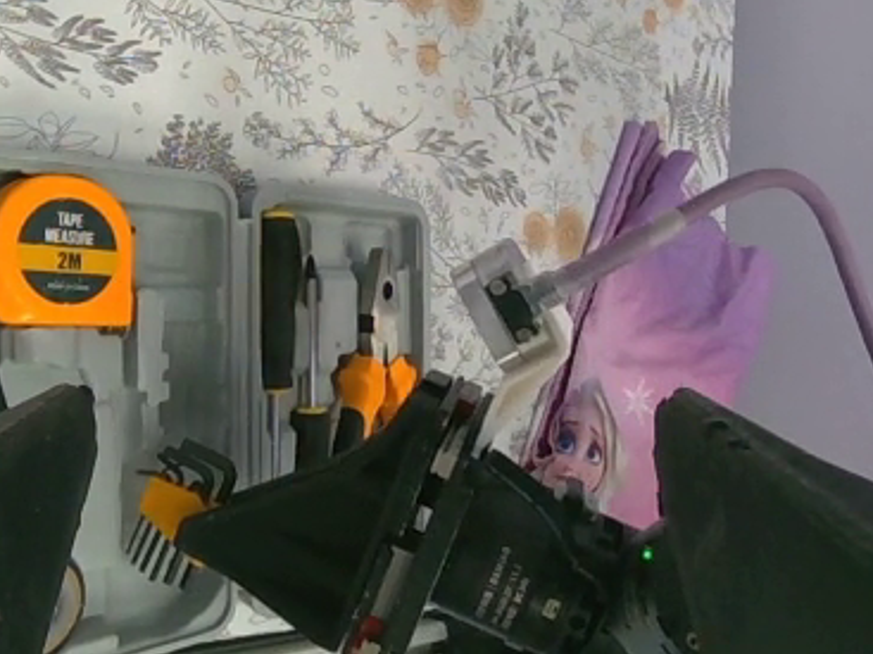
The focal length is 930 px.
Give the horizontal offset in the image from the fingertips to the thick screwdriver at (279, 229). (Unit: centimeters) left: 4.7 cm
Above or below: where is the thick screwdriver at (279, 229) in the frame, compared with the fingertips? above
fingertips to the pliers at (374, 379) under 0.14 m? no
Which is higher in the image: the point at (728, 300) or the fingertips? the point at (728, 300)
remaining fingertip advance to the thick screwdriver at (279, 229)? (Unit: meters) approx. 0.214 m
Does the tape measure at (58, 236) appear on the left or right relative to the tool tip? left
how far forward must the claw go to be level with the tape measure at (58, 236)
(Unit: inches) approx. 6.2 in
